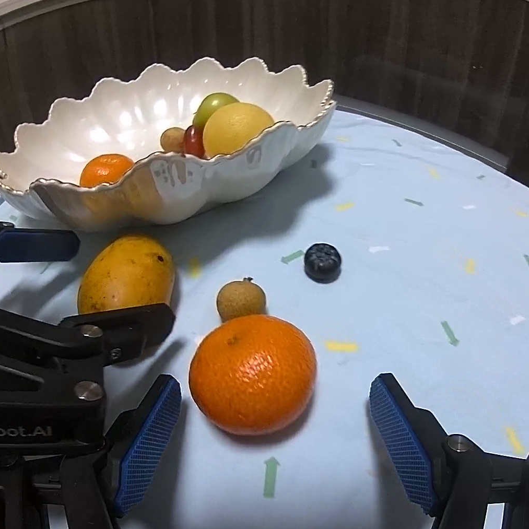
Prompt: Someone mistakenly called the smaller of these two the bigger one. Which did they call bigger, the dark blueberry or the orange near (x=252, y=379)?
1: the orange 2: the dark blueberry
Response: 2

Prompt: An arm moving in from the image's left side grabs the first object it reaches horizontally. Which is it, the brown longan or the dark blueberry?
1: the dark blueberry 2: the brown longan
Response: 2

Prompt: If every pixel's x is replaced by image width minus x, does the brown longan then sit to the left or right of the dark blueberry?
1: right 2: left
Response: 1

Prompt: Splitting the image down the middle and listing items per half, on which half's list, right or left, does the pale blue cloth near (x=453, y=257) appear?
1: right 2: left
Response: 1

